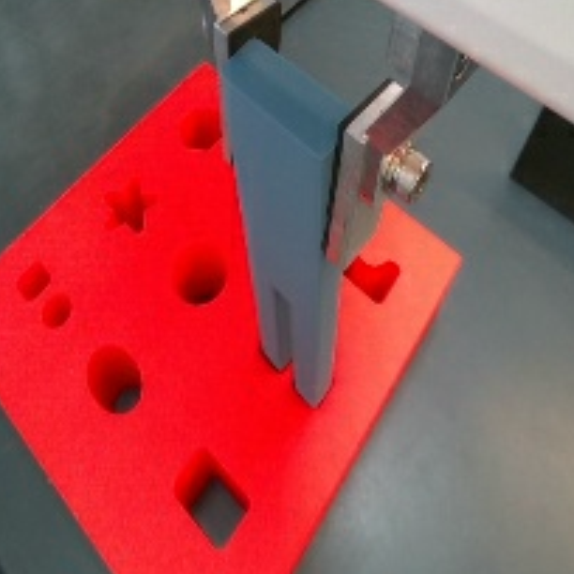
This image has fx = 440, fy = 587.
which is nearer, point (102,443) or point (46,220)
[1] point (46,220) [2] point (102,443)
[2]
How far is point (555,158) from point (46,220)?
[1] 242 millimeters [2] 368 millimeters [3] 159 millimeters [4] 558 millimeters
[2]
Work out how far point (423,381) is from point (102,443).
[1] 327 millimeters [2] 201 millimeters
[2]
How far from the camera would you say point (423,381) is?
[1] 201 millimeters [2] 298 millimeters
[2]
